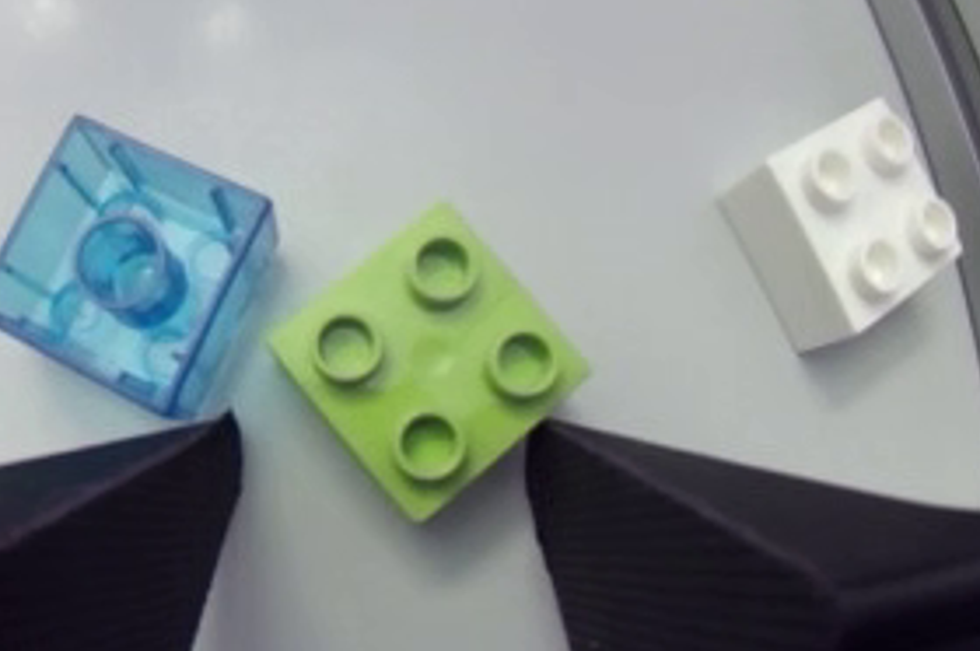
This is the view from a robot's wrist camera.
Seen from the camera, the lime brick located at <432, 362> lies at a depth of 10 centimeters.
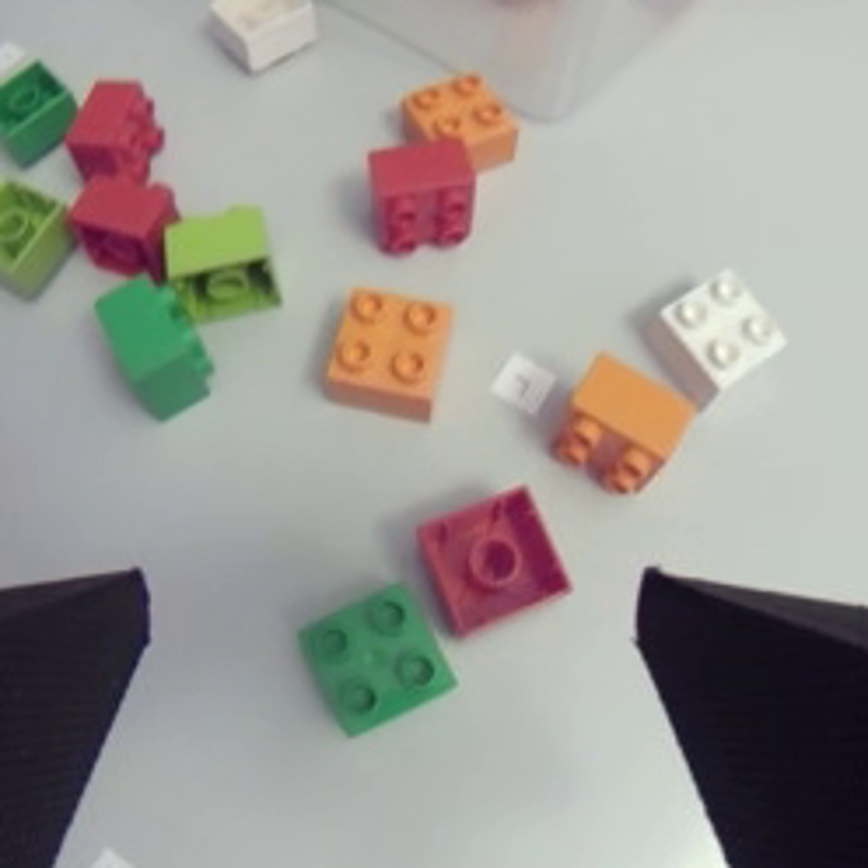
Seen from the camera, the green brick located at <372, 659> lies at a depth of 19 centimeters.
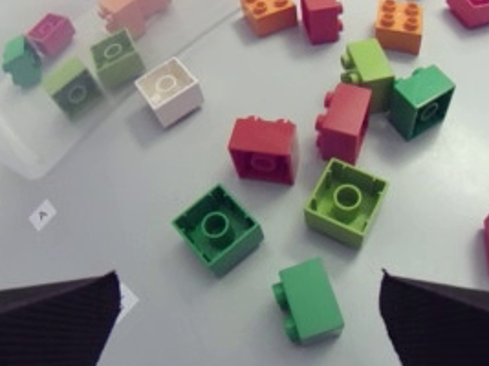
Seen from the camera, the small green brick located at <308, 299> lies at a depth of 16 centimeters.
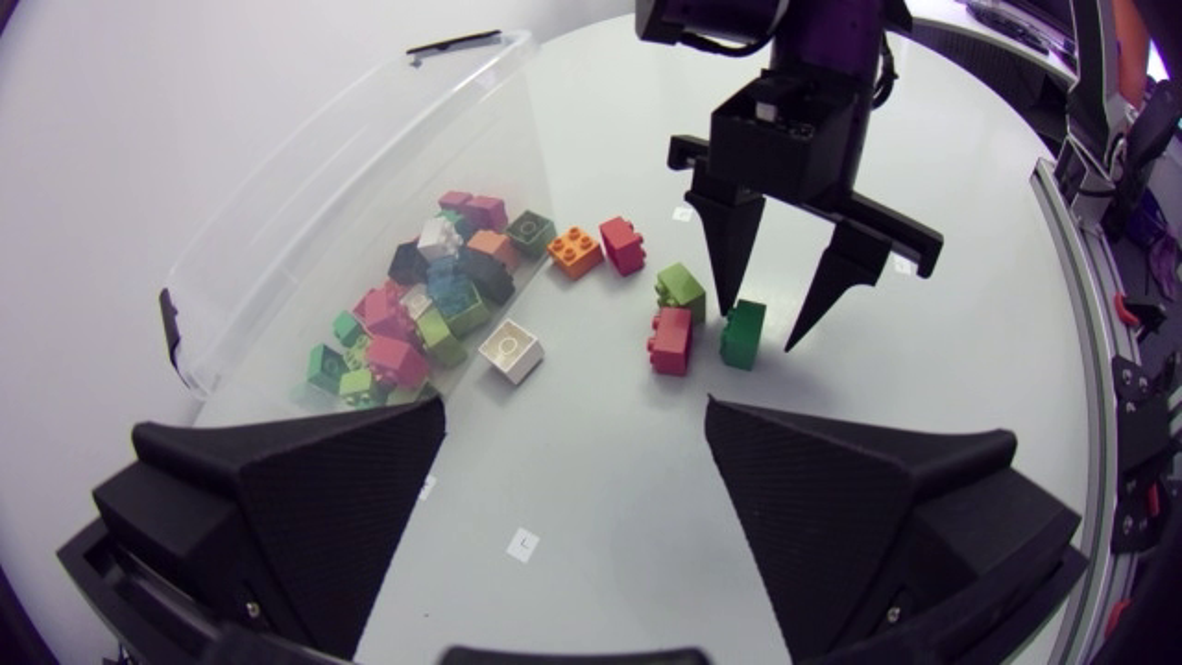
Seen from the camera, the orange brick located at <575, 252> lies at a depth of 32 centimeters.
